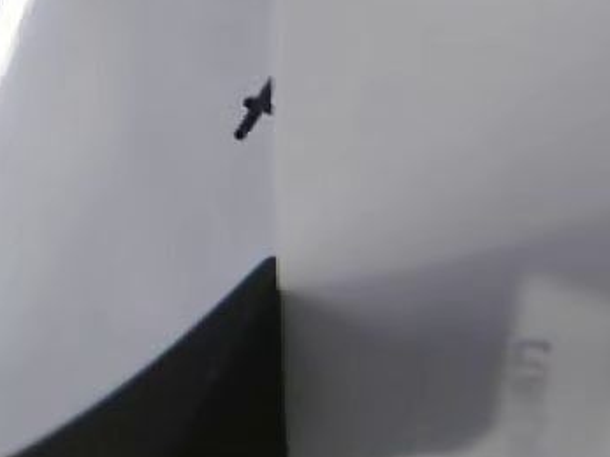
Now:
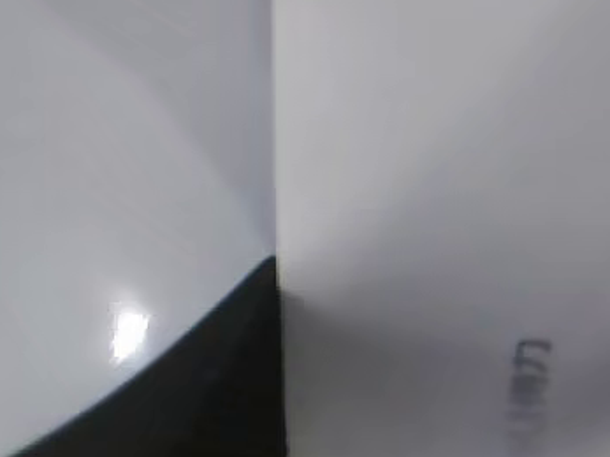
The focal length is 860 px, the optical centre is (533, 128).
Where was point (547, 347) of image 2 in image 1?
moved
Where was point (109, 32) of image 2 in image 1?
out of view
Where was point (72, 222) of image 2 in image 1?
[98, 8]
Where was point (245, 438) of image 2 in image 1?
on the gripper
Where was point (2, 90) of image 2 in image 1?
out of view
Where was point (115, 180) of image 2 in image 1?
out of view
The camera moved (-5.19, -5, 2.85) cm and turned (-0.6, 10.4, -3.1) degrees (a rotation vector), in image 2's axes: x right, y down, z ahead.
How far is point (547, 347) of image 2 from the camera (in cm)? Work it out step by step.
Match in image 1: it moved, so can't triangulate
Depth by eye ~ 10.7 cm
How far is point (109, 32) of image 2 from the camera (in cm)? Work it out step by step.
Match in image 1: out of view, so can't triangulate
Depth by eye ~ 13.4 cm
